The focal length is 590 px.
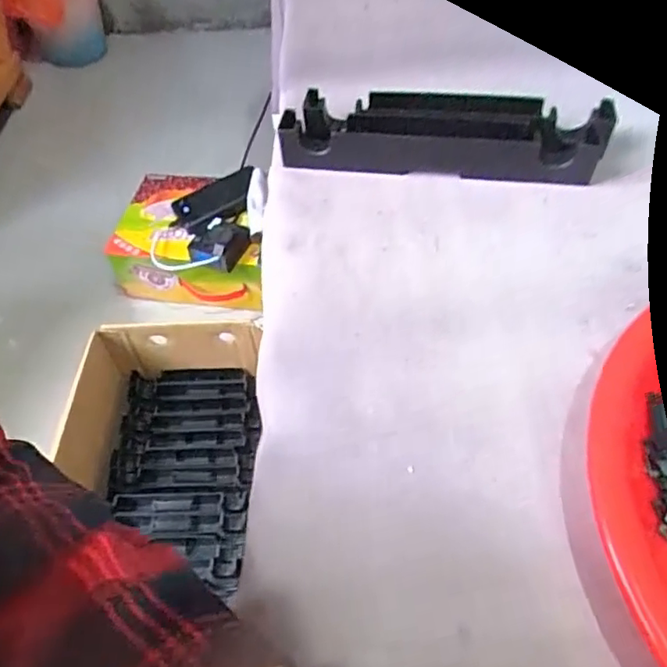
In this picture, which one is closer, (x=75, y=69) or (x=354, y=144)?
(x=354, y=144)

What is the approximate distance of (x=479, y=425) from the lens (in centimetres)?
27.2

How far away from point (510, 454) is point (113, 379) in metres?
0.65

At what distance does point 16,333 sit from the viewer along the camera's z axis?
127.9 centimetres

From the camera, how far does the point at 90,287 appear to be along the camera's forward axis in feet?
3.91

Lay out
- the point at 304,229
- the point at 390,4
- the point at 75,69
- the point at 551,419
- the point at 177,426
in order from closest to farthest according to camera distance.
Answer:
the point at 551,419, the point at 304,229, the point at 390,4, the point at 177,426, the point at 75,69

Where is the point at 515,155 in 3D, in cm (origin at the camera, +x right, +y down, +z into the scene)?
(11.5, -11.3, 37.6)

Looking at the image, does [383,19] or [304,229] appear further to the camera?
[383,19]

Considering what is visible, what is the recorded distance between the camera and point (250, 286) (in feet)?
3.28

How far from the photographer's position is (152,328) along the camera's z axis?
78.1 centimetres

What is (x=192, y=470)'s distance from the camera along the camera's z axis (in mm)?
762

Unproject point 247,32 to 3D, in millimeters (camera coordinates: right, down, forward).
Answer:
(-297, -1038, 2044)

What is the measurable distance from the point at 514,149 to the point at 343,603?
28.6cm

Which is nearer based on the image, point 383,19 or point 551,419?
point 551,419

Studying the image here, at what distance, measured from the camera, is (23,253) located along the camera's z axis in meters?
1.20

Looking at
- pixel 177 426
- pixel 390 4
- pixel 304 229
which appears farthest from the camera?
pixel 177 426

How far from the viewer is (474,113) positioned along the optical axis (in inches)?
14.74

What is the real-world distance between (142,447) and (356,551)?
1.967 ft

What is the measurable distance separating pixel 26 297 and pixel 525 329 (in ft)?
3.86

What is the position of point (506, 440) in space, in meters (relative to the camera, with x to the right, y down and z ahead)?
(0.078, 0.048, 0.267)

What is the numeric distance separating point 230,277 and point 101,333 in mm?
267

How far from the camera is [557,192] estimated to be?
1.216ft

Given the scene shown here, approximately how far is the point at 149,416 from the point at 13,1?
156.7 cm
